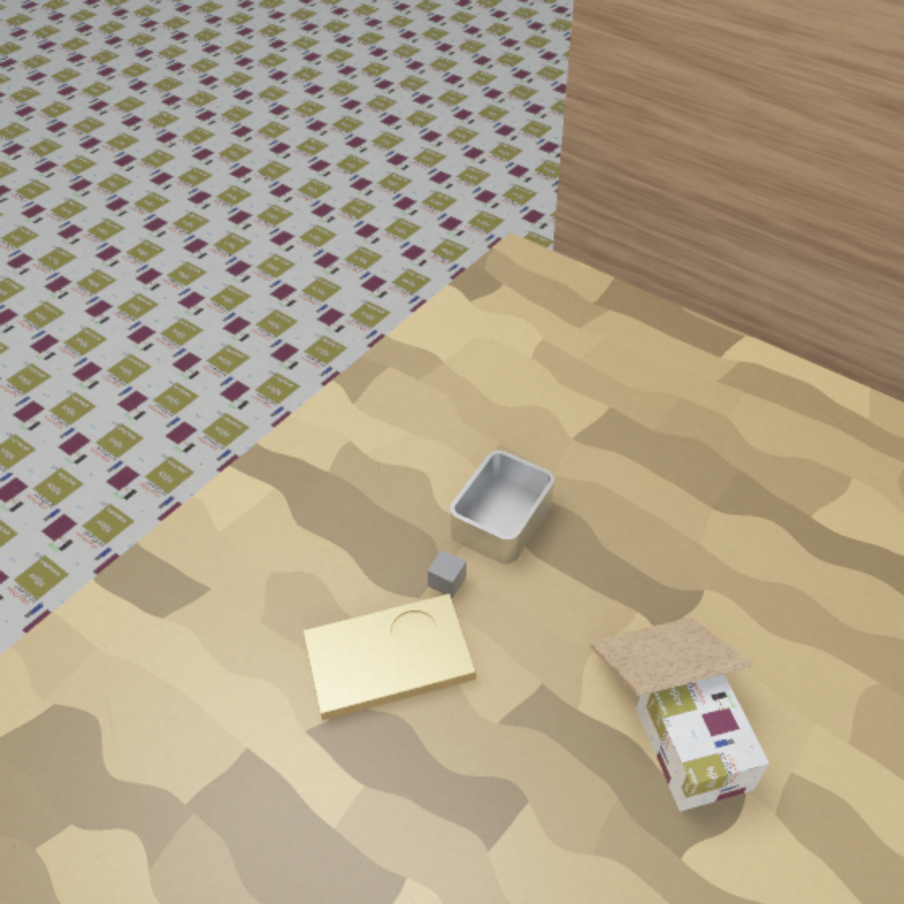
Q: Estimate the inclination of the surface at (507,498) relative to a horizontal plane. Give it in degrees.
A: Approx. 0 degrees.
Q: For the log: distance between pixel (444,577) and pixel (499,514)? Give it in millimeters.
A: Approx. 87 mm.
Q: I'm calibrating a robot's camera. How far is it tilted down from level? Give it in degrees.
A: Approx. 48 degrees.
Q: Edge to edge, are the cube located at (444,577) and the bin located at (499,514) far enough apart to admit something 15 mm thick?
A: Yes.
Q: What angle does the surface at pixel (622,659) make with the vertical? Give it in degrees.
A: Approx. 51 degrees.
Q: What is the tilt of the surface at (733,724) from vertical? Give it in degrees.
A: Approx. 90 degrees.
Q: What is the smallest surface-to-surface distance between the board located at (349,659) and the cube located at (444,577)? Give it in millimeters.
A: Approx. 4 mm.
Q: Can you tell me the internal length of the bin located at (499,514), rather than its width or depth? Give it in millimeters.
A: Approx. 71 mm.
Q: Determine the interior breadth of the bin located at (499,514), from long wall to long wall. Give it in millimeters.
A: Approx. 52 mm.
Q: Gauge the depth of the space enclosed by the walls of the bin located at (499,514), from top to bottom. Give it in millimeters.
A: Approx. 29 mm.
